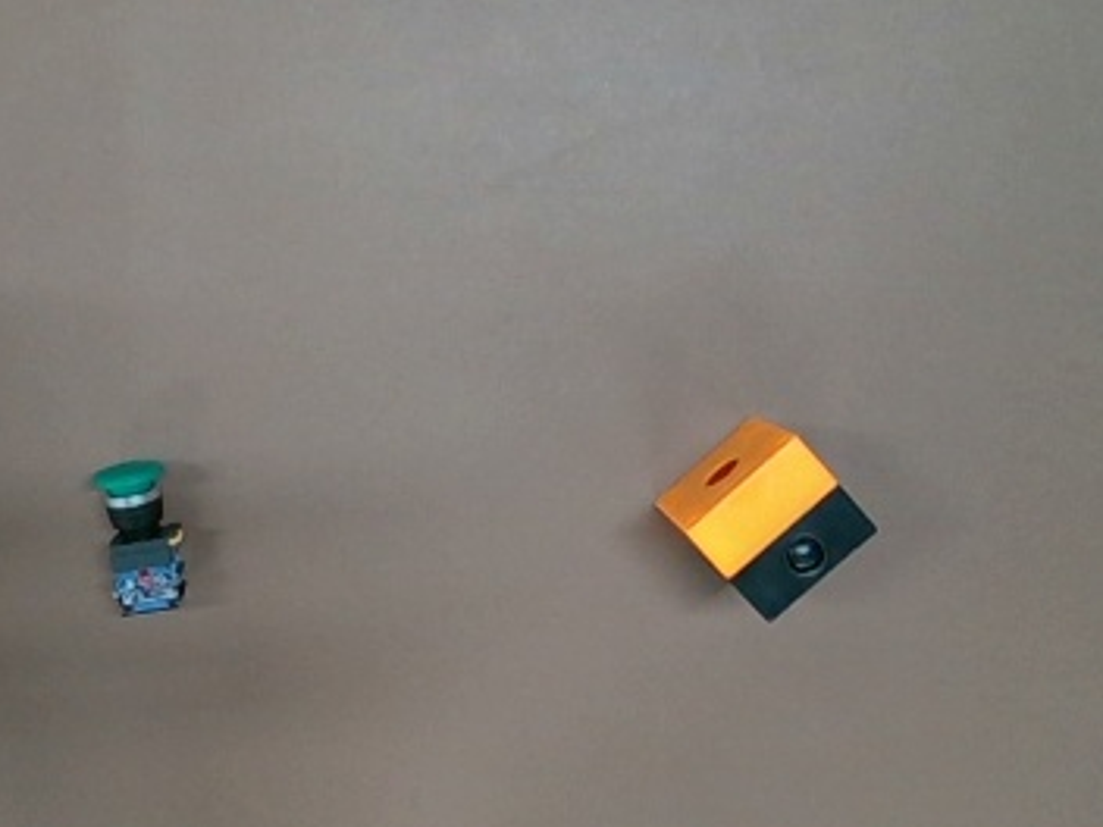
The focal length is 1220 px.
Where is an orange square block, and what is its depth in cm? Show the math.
Pixel: (759, 474)
Edge pixels: (691, 541), (805, 442)
Size in pixels = √((805 - 691)² + (541 - 442)²) = 151 px
Actual size ≈ 7.3 cm
Distance = focal length × actual size / size in pixels = 1220 × 7.3 / 151 = 59.0 cm
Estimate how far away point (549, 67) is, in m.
0.629
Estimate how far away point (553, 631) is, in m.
0.685
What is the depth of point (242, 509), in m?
0.672
